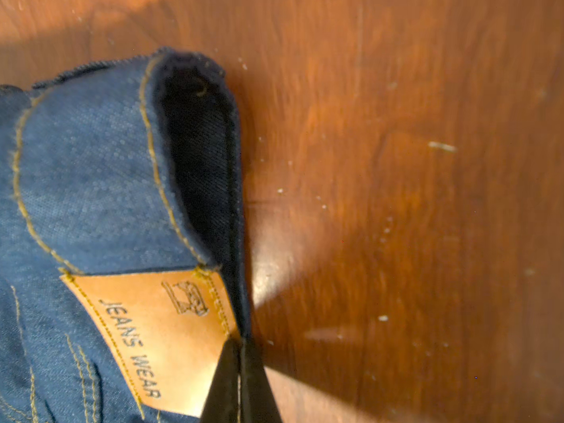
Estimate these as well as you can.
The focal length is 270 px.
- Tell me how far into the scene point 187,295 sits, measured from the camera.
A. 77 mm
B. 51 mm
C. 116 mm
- A
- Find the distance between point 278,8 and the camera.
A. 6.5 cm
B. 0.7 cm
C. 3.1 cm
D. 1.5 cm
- A
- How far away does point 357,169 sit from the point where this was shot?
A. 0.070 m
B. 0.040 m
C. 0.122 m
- A
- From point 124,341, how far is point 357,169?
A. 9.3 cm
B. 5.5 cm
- A
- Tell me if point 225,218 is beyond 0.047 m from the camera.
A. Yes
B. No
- A
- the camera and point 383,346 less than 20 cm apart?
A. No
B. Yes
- B
